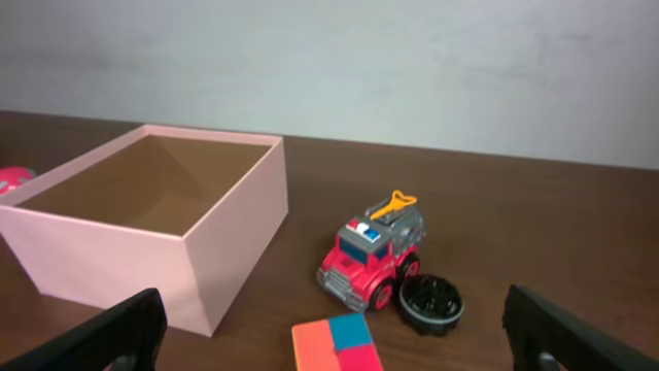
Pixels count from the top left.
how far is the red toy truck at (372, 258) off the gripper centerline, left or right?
Looks like 1.4 in to the right.
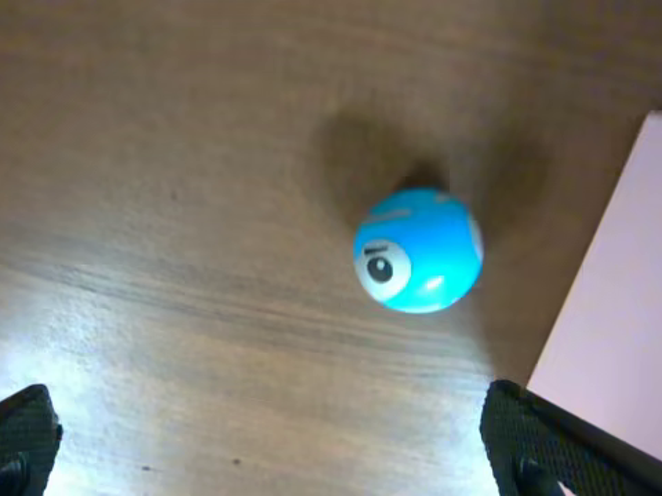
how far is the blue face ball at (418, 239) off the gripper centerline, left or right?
Looks like 2.5 in to the right.
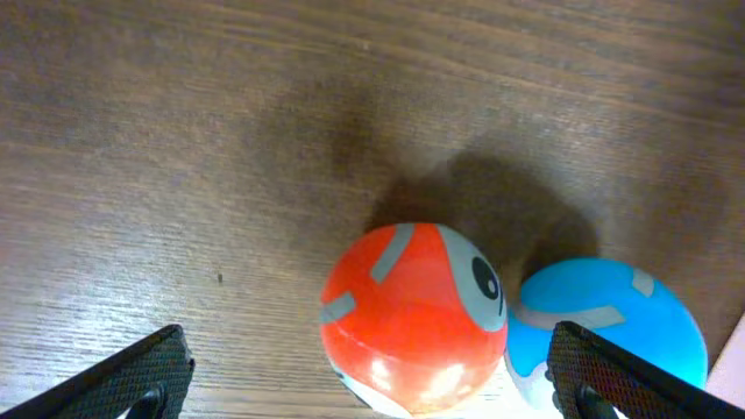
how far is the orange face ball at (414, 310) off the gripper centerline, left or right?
Looks like 0.5 in to the right.
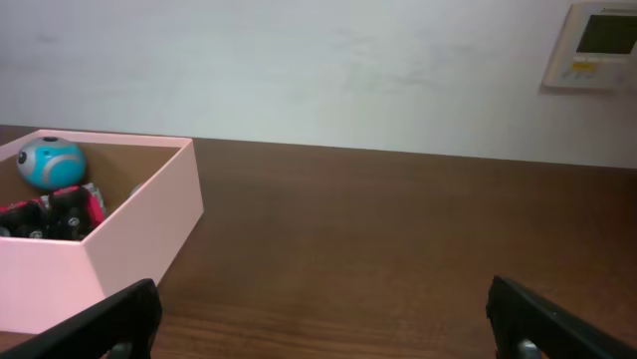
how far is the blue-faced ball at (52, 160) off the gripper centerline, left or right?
Looks like 11.1 in to the left.
